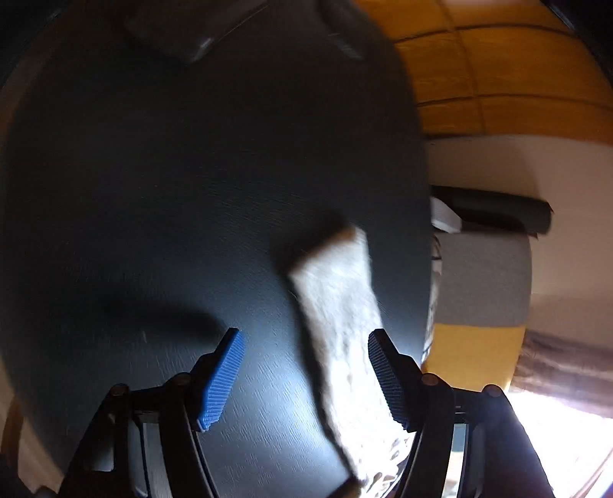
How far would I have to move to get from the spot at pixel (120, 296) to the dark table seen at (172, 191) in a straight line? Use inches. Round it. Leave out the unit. 2
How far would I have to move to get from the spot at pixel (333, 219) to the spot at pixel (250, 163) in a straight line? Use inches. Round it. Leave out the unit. 3
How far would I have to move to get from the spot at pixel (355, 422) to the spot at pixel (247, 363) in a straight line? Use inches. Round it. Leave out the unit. 8
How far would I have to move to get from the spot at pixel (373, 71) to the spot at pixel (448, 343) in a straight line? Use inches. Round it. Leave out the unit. 37
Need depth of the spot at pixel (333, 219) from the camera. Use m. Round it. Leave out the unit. 0.20
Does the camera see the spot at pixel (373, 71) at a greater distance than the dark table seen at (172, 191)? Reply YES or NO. YES
